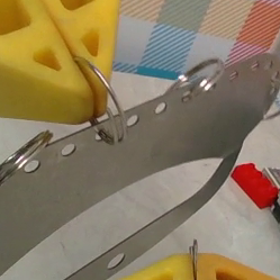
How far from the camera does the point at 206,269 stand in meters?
0.083

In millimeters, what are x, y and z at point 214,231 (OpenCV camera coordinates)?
(84, 102, 499)

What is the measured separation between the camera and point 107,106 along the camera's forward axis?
11.7cm

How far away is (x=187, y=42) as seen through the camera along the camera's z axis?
80.1cm

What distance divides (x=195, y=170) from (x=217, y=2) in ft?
1.128

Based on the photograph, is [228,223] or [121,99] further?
[121,99]

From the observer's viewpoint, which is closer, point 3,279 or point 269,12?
point 3,279

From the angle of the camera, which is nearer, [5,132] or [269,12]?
[5,132]

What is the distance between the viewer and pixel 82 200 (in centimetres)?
13.5

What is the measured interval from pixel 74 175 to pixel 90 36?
1.51 inches

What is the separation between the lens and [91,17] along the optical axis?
0.112 m

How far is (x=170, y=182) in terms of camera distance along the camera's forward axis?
543mm

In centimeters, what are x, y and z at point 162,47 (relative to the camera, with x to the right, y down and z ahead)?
(4.2, -16.7, 79.3)

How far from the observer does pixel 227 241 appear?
0.494 meters

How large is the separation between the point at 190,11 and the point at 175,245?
0.450 m

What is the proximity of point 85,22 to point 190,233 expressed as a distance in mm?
403

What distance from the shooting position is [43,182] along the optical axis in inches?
4.85

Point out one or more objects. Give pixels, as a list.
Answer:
- keyring (30, 152)
- small split ring (104, 100)
